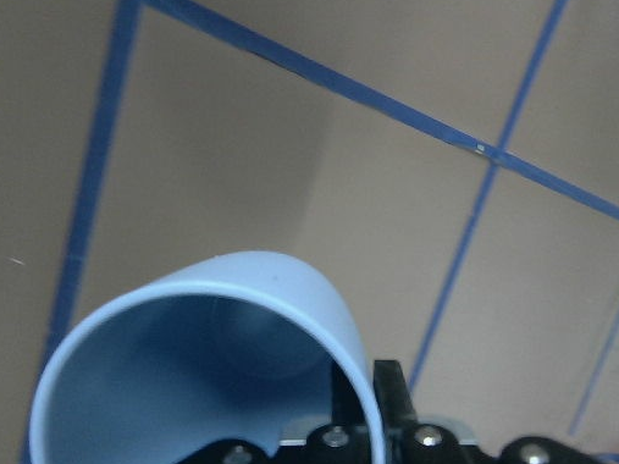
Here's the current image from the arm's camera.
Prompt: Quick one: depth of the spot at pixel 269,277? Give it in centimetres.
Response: 15.1

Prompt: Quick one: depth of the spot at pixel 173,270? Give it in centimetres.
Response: 27.5

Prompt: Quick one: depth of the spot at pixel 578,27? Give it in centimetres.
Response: 38.8

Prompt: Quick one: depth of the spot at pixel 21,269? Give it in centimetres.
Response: 23.9

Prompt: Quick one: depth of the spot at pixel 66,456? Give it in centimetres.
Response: 13.9

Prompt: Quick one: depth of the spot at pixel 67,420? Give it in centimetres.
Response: 14.1

